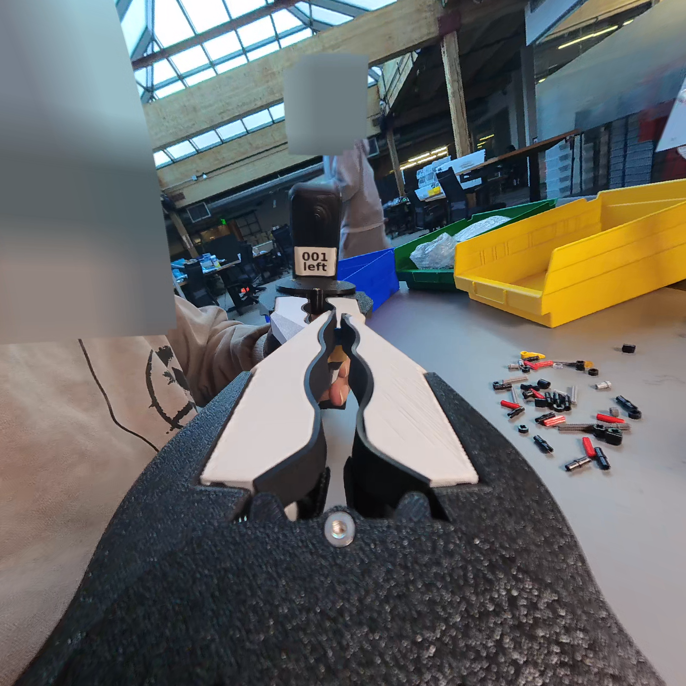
Input: Can you see whether point (421, 219) or point (192, 635) is farther from the camera?
Output: Point (421, 219), it's more distant.
Input: Camera-to-point (656, 577) range? No need to be exact.
Output: Point (656, 577) sits about 14 centimetres away.
Input: Who's closer to the camera, point (242, 354) or point (136, 489)?
Output: Point (136, 489), it seems.
Input: distance camera point (252, 73)
No need to be exact.
Output: Roughly 438 centimetres.
Input: Could you estimate how far point (53, 465) is from the camera? No need to be exact.
Output: It's 18 centimetres away.
